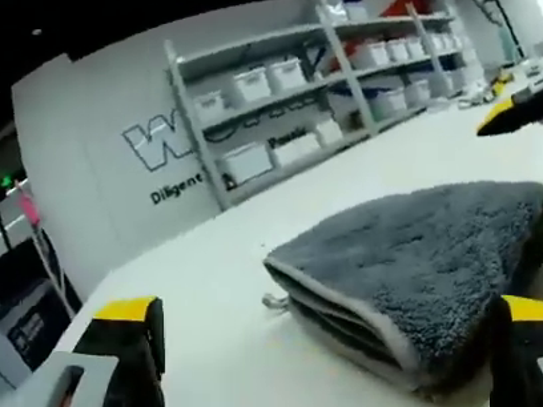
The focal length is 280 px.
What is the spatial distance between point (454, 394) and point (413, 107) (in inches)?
136.91

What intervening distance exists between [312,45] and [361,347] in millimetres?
3464

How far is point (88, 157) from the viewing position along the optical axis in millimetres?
2316

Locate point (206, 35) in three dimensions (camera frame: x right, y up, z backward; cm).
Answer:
(-79.5, 181.2, -267.8)

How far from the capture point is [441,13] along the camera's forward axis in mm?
3003

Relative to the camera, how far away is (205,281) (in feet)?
1.462

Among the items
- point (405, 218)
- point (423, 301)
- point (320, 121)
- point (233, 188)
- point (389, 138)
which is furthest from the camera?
point (320, 121)

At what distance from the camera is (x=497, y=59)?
3.533 meters

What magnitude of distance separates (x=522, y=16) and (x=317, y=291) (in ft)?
20.683

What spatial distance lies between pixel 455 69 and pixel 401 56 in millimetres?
1450

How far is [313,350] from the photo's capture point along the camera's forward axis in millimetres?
196

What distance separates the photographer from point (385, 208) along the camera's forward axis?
219mm

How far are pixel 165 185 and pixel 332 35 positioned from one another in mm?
2198

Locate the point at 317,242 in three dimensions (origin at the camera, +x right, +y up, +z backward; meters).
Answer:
(0.037, -0.033, -0.230)

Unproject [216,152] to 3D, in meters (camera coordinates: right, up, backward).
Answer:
(-0.569, 0.506, -2.804)

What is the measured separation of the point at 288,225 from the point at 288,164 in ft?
6.923

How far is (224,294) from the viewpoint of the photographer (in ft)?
1.201

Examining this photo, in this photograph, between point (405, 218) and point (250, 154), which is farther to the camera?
point (250, 154)

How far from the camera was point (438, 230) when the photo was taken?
0.505 ft

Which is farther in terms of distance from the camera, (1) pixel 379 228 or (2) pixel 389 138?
(2) pixel 389 138

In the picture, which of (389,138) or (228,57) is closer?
(389,138)

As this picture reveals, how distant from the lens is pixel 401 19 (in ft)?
8.855

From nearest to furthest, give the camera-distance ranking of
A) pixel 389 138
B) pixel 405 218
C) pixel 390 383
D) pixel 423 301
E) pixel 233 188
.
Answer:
1. pixel 423 301
2. pixel 390 383
3. pixel 405 218
4. pixel 389 138
5. pixel 233 188
